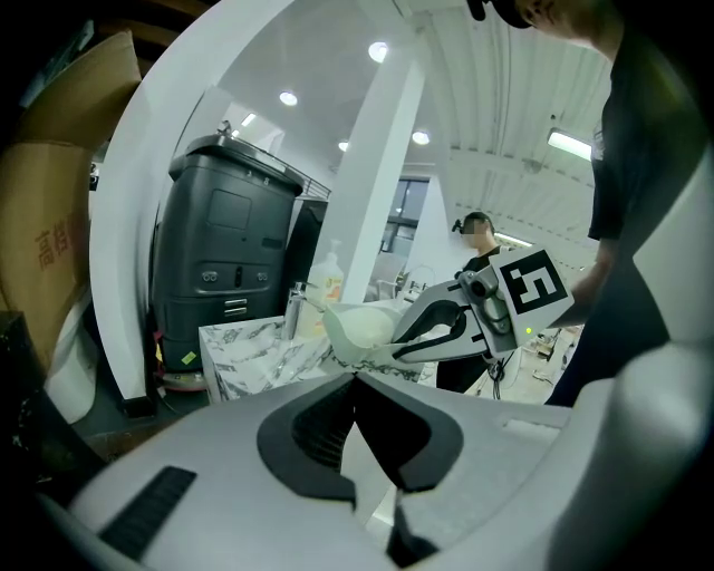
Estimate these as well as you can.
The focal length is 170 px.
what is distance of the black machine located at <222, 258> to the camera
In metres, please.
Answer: 0.527 metres from the camera.
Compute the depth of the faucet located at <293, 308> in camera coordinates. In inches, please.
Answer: 17.2 inches or so.
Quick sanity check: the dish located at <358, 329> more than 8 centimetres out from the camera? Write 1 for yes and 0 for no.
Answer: 1
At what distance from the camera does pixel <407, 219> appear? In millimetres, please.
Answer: 5768 millimetres from the camera.
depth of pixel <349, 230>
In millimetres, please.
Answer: 729 millimetres from the camera.
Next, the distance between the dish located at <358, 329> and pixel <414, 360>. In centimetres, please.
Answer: Best guess: 7.2 centimetres.
